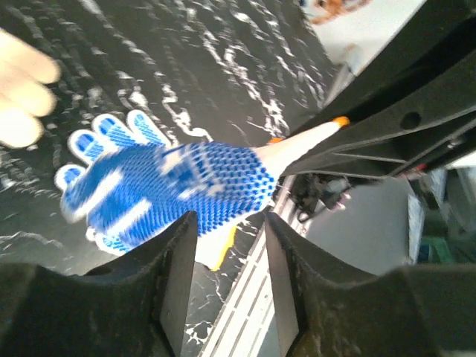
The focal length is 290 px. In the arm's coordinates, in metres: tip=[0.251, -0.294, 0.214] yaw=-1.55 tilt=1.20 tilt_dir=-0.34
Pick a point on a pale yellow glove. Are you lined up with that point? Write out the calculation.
Pale yellow glove: at (27, 68)
Spot straight below the gripper: (220, 218)
Offset right in the picture ≈ -0.080 m
Offset up in the picture ≈ 0.139 m
Picture right, in the arm's axes = (cos(yaw), sin(yaw)) = (cos(-1.55), sin(-1.55)) = (0.021, -1.000)
Picture up, in the arm's axes = (-sin(yaw), cos(yaw)) = (1.000, 0.021)
Move = offset right * picture right + offset up * picture up = -0.080 * (0.021, -1.000) + 0.139 * (1.000, 0.021) = (0.137, 0.083) m
Target = tip + move = (0.251, -0.294) + (0.137, 0.083) = (0.388, -0.211) m
Distance to move = sqrt(0.137^2 + 0.083^2) = 0.160 m
Lined up (within 0.02 m)? 0.160 >= 0.02, so no
